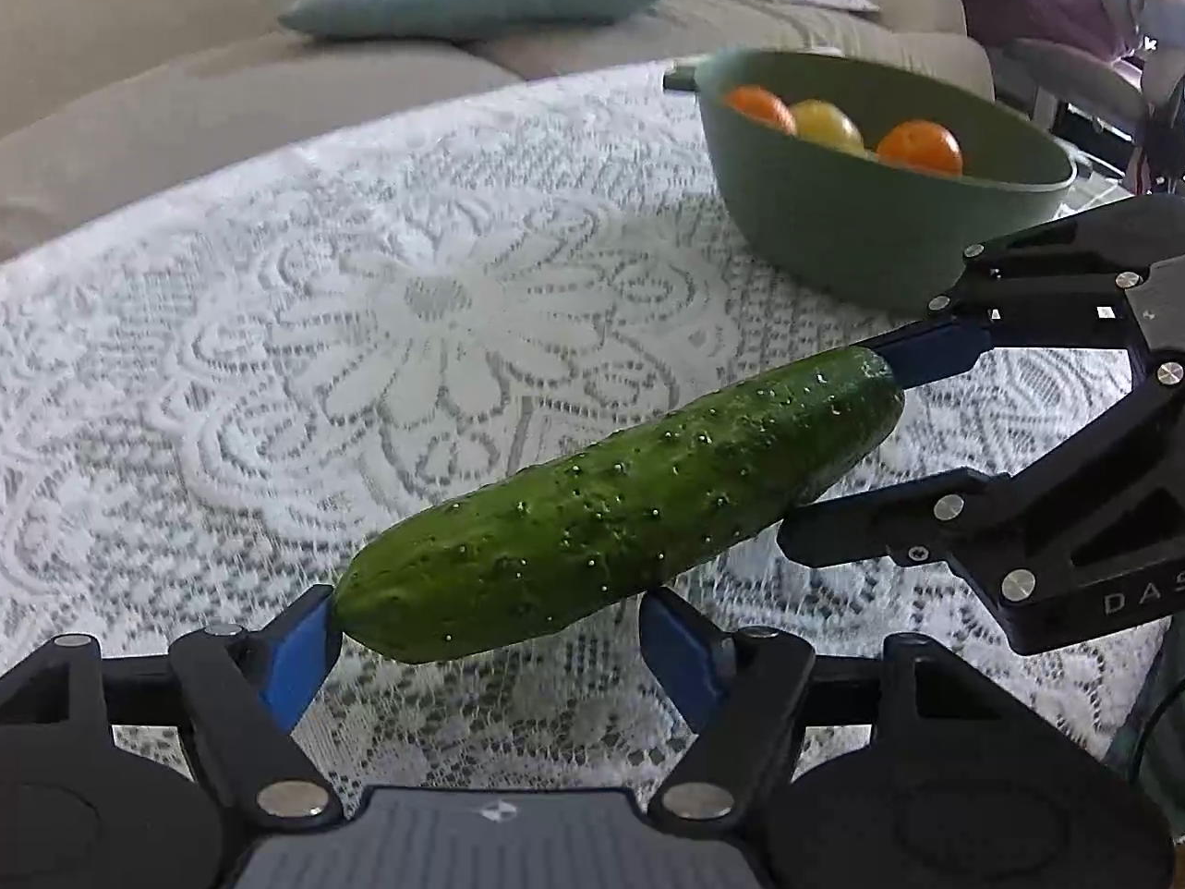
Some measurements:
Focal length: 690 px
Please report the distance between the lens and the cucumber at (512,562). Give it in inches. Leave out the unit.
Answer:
5.4
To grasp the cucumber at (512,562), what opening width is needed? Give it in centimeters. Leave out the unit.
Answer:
3.4
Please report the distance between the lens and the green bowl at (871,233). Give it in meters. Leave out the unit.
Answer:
0.231
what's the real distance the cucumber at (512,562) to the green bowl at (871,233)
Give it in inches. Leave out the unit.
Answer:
7.8
